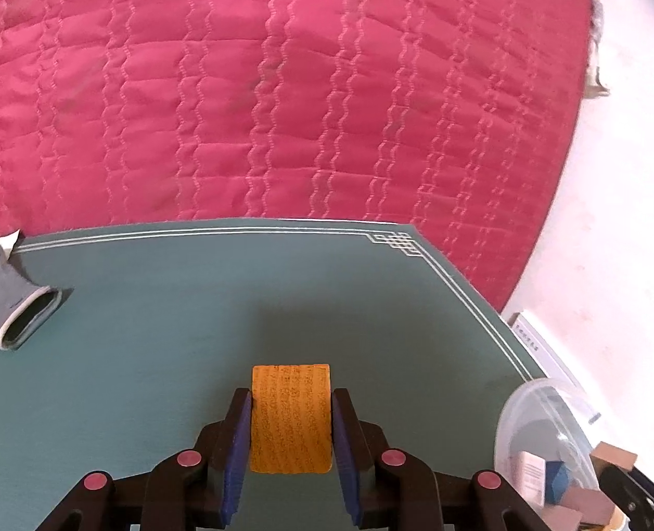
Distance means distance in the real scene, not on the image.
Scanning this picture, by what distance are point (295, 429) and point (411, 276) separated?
1.104ft

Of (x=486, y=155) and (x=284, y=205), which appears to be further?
(x=486, y=155)

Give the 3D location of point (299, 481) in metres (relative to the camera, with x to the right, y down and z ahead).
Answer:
(-0.015, 0.133, 0.166)

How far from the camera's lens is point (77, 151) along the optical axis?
1.003 feet

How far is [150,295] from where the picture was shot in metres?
0.28

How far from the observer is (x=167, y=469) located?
0.06 meters

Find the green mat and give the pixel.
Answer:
[137,364]

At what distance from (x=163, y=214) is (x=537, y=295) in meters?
0.95

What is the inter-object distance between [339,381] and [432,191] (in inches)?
16.96

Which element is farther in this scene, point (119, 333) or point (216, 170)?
point (216, 170)

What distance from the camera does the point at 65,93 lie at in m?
0.26

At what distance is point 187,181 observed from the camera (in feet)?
1.30

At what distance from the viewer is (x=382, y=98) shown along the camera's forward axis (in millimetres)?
434

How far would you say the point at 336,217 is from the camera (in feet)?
1.70

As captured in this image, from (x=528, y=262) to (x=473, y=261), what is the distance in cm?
29.3

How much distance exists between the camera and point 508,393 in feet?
0.89

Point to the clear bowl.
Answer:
(509,416)

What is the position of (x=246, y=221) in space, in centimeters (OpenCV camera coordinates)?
(-11.0, -6.3, 43.7)

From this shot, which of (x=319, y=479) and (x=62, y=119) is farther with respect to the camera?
(x=62, y=119)
